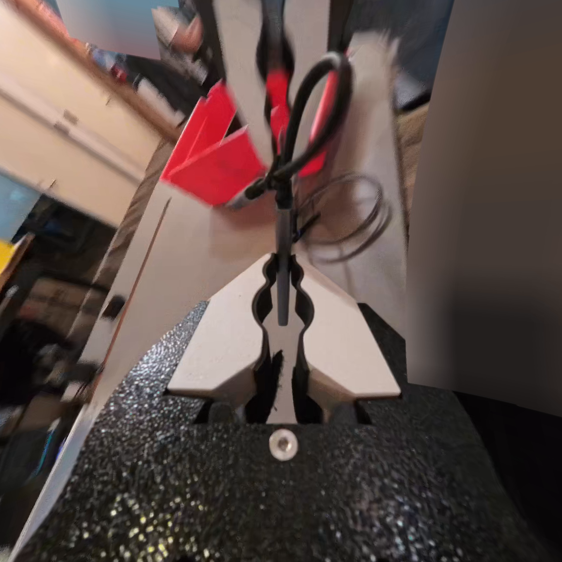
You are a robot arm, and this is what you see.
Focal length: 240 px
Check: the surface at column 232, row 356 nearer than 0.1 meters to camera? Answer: Yes.
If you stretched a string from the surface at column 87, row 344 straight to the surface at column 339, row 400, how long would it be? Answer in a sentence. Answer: In the real scene, the surface at column 87, row 344 and the surface at column 339, row 400 are separated by 0.754 meters, point to point.
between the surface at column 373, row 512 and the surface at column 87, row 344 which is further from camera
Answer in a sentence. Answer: Comparing the surface at column 373, row 512 with the surface at column 87, row 344, the object at greater depth is the surface at column 87, row 344.
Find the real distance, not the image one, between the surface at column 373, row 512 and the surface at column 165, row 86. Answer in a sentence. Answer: The direct distance between the surface at column 373, row 512 and the surface at column 165, row 86 works out to 2.329 meters.
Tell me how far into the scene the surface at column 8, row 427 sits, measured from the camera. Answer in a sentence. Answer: The depth of the surface at column 8, row 427 is 2.627 meters.
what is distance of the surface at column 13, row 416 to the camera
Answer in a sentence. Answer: The image puts the surface at column 13, row 416 at a depth of 2.596 meters.
